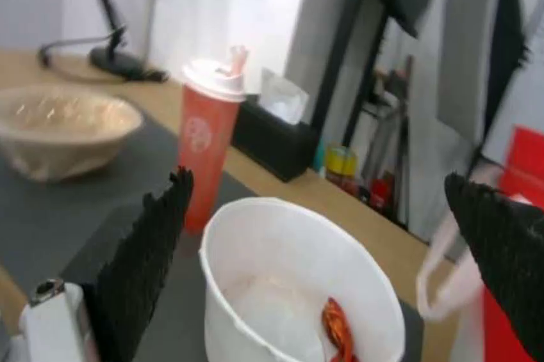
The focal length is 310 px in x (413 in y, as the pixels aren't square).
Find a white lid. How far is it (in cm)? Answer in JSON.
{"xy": [209, 77], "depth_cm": 41.0}
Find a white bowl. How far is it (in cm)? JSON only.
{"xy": [275, 259], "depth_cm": 45.7}
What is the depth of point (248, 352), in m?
0.264
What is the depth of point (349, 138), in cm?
151.4
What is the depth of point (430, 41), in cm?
251.3
